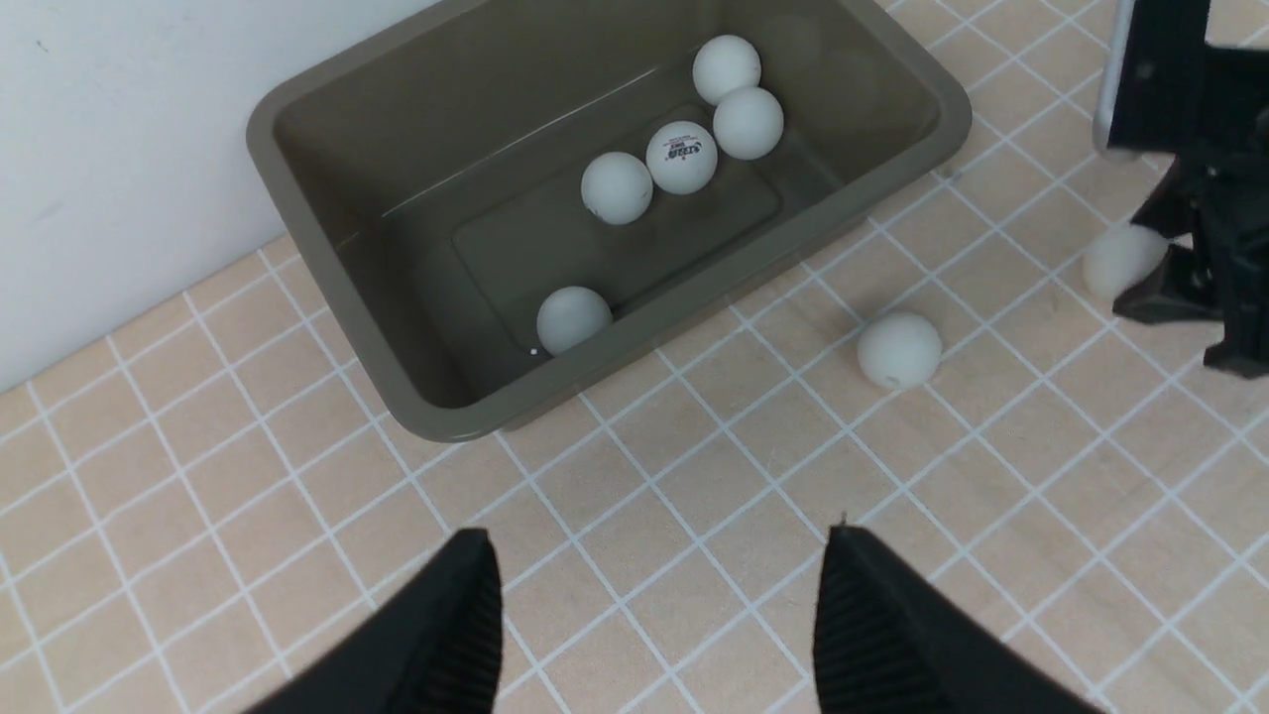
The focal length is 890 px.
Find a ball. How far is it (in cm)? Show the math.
Position in the image: (747, 115)
Endpoints: (748, 87), (748, 160)
Size in pixels = 160 - 87 = 73 px
Actual size ≈ 3.9 cm
Distance from the camera = focal length × actual size / size in pixels = 890 × 3.9 / 73 = 47.5 cm
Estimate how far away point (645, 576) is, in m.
0.43
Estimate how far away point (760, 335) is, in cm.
48.0
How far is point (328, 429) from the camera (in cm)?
47.7
